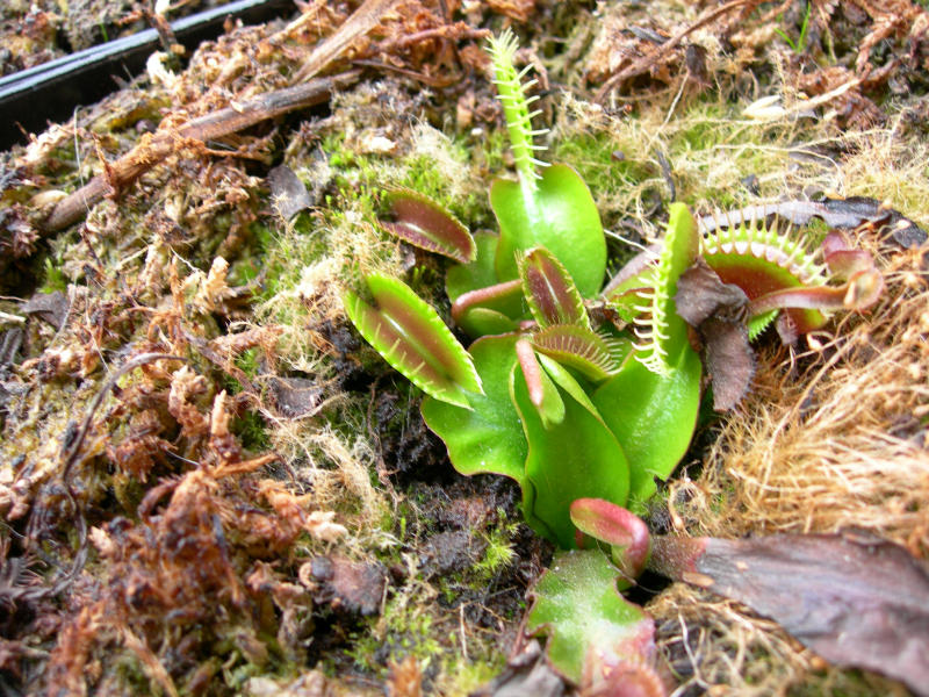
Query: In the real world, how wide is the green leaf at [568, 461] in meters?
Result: around 0.015m
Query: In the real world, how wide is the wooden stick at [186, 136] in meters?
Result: around 0.006m
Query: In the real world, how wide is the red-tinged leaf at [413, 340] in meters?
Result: around 0.011m
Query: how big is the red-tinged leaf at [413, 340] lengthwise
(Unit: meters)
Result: around 0.026m
